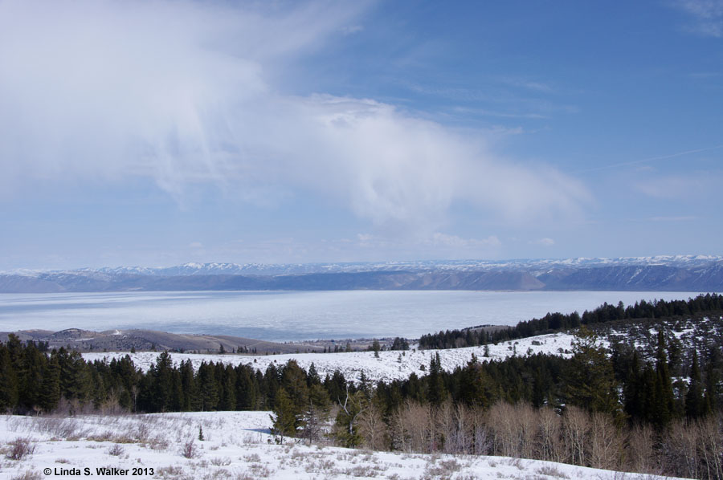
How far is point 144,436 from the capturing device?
16.1 m

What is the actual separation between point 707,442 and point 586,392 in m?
12.6

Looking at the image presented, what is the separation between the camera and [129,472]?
34.2 ft

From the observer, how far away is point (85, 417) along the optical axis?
24047 millimetres

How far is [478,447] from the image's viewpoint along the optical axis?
32.8 m

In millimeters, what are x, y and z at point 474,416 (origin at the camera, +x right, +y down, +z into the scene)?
(9575, 14959, 39156)

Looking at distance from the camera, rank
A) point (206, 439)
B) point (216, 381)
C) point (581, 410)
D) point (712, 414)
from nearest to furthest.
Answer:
point (206, 439), point (581, 410), point (712, 414), point (216, 381)

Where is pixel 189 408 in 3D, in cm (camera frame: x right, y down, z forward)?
(-2217, 2175, 5966)

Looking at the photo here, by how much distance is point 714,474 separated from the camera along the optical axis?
37469 mm

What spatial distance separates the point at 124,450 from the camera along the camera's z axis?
12.6 m

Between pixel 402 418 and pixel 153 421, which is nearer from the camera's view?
pixel 153 421

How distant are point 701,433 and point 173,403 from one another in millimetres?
56211

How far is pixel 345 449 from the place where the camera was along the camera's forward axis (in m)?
17.8

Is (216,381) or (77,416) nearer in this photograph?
(77,416)

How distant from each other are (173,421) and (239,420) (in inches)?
594

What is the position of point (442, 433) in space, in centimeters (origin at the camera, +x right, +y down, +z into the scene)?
(700, 1674, 4000)

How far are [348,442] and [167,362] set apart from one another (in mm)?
43428

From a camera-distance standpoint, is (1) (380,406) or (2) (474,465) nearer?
(2) (474,465)

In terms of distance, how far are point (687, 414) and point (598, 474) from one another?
42.3 meters

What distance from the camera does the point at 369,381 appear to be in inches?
2896

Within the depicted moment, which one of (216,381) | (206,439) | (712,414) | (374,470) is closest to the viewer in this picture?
(374,470)

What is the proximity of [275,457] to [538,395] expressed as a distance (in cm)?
5072

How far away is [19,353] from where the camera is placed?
165 feet
